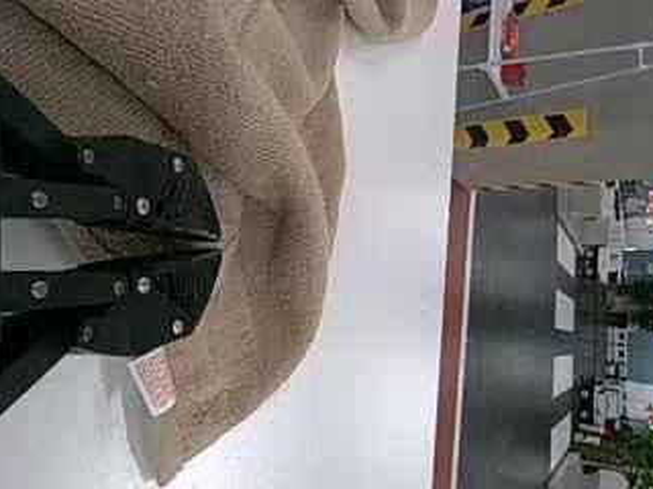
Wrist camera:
Find the depth of the white tag at 154,379. Tell me briefly.

About 20.9 cm.

I'm checking: the surface at 282,445 further than 17 cm from the camera?

Yes

What's the depth of the surface at 470,274 in this frame? Answer in a sentence.

Its depth is about 298.4 cm.

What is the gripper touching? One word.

Towel

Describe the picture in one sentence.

A black gripper is at a brown towel on a white table, with a gray floor and a workspace with striped yellow and black markings in the background.

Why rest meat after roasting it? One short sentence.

Resting helps the meat keep its juices when it is cut.

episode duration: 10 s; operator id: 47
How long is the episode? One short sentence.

The episode lasts 10 s.

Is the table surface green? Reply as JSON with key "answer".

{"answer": "no"}

